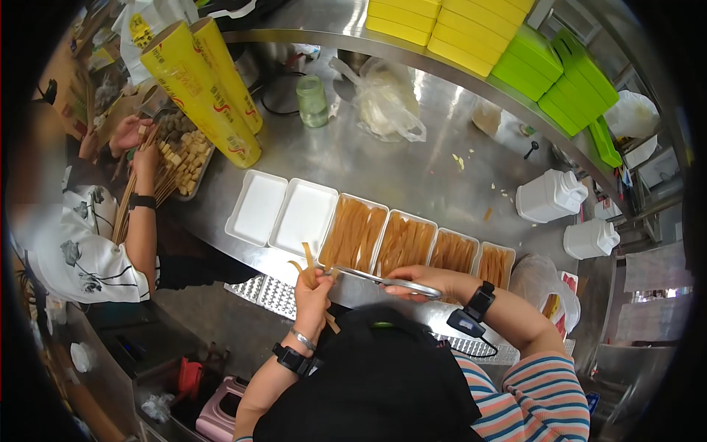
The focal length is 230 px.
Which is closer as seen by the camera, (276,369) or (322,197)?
(276,369)

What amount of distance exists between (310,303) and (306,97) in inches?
17.44

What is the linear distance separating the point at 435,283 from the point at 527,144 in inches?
25.58

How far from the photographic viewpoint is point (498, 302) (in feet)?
0.973

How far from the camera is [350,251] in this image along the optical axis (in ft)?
1.612

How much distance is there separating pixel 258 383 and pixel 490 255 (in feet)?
1.889

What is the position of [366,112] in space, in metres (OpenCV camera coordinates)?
(0.025, -0.252, 0.495)

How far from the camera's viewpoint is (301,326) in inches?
14.19

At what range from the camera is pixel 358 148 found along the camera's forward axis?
55.9 cm

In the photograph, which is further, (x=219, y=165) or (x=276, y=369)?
(x=219, y=165)

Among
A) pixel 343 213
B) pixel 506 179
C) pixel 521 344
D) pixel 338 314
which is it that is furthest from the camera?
pixel 506 179

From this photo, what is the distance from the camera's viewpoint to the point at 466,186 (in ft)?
1.806

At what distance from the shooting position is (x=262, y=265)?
1.618ft

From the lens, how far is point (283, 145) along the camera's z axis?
558 mm

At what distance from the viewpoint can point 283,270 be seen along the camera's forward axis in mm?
499

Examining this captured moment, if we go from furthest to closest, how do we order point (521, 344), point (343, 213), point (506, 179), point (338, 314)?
point (506, 179) → point (343, 213) → point (338, 314) → point (521, 344)

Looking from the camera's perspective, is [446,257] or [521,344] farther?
[446,257]

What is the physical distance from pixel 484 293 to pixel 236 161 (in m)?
0.600

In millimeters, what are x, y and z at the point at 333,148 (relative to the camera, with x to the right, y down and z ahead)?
(-57, -182, 560)

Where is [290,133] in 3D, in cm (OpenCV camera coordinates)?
(-17.5, -23.1, 56.4)

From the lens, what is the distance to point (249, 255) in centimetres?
49.7

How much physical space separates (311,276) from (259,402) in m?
0.263

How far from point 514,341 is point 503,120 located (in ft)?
2.307
